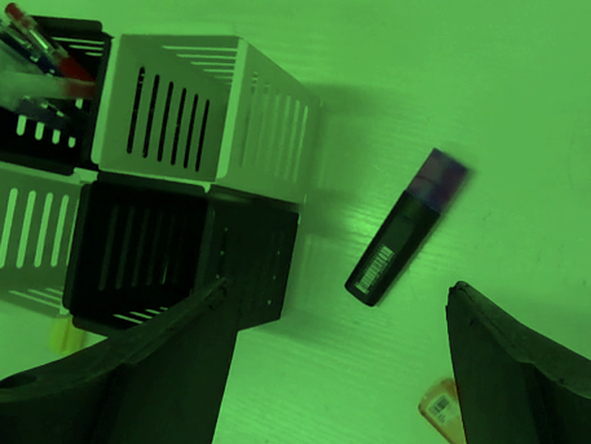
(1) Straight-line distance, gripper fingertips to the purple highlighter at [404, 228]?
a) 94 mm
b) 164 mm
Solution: b
